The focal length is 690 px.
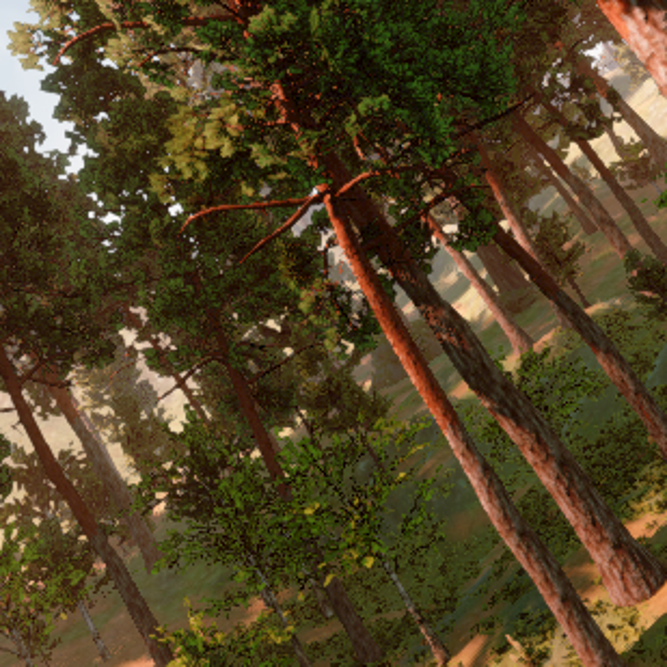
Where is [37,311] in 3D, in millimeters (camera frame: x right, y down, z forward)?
(-12727, -932, 27872)

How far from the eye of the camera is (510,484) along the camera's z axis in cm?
3330

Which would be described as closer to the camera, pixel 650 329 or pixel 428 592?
pixel 428 592

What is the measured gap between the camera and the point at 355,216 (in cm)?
1810

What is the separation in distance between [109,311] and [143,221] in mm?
31969

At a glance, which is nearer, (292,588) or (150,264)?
(292,588)

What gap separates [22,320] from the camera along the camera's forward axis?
28615 millimetres

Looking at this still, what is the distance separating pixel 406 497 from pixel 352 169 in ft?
59.6

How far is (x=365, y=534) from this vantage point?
1949 cm

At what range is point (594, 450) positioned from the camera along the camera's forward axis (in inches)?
1168

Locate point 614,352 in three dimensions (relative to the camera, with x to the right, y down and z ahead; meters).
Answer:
(7.91, 0.45, 22.09)

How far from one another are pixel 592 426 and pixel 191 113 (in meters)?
21.9

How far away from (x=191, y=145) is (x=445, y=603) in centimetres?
1865

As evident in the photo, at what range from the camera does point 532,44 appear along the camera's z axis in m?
36.1

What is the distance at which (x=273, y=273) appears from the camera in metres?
24.5

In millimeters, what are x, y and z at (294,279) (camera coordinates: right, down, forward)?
(-1114, -1440, 17896)

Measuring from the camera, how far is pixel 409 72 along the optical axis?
12.4m

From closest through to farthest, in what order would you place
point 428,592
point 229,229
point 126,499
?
point 229,229 < point 428,592 < point 126,499

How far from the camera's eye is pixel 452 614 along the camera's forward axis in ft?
80.4

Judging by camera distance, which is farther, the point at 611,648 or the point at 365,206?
the point at 365,206

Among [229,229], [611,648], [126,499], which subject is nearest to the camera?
[611,648]

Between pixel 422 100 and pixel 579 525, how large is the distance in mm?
10792

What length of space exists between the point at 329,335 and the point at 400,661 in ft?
41.3
